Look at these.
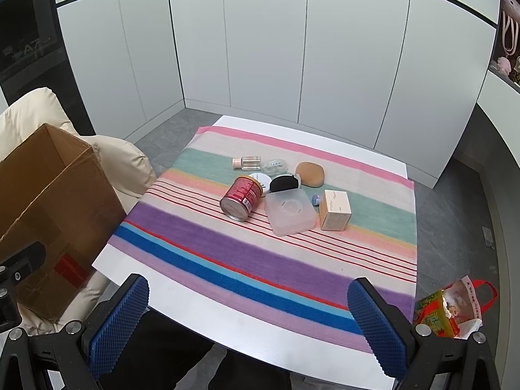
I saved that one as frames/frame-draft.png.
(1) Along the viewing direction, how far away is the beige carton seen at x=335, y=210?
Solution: 0.374 m, roughly.
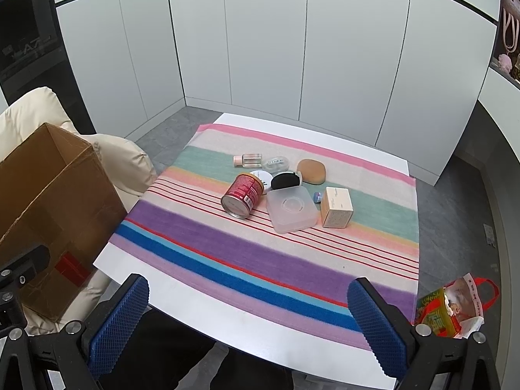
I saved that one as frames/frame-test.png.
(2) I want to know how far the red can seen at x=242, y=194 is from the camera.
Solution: I'd say 0.394 m.
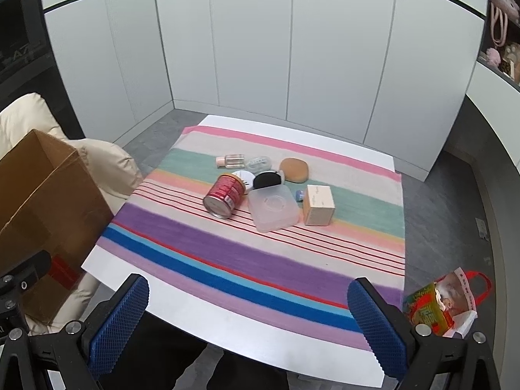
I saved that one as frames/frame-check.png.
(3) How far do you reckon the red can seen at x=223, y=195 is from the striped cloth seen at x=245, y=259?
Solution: Approximately 0.111 m.
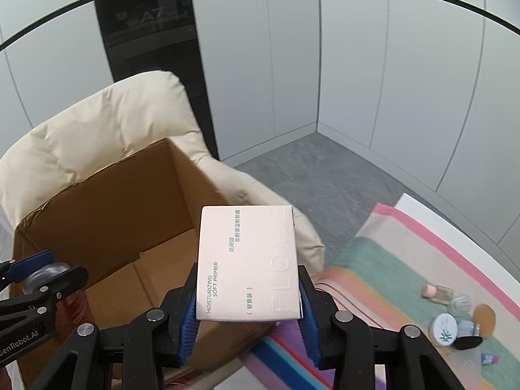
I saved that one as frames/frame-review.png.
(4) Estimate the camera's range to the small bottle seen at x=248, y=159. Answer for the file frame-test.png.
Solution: It's 0.503 m away.
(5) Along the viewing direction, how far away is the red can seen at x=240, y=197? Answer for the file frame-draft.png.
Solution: The depth is 0.395 m.
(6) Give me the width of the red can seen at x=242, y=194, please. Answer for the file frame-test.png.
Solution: Roughly 0.057 m.
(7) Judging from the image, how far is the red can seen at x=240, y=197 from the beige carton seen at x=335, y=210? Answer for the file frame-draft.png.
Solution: 0.159 m or so.
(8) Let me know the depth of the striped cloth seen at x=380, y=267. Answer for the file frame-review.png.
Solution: It's 0.354 m away.
